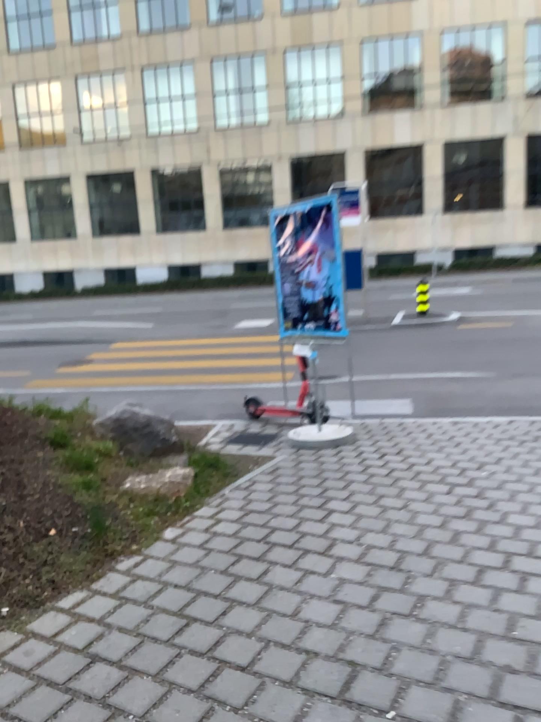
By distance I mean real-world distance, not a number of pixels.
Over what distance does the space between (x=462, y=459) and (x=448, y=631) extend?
241 centimetres

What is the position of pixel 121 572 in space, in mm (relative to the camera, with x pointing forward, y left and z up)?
(3164, 774, -1145)

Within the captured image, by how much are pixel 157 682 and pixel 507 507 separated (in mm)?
2416

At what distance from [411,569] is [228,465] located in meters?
2.13

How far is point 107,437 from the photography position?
469 centimetres

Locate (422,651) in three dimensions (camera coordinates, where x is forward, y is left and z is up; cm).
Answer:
(241, -61, -119)

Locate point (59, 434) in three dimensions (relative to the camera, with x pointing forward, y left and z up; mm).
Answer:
(4520, 1568, -606)

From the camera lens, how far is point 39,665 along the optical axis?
246cm

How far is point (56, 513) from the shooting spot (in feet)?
11.7

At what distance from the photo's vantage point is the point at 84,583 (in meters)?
3.06

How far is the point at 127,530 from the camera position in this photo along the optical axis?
139 inches

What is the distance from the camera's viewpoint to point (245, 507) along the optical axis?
13.0 feet

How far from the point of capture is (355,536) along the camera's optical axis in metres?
3.47

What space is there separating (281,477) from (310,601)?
5.91ft

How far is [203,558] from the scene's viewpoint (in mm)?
3275

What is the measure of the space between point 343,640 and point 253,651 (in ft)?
1.24

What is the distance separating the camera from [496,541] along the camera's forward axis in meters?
3.32
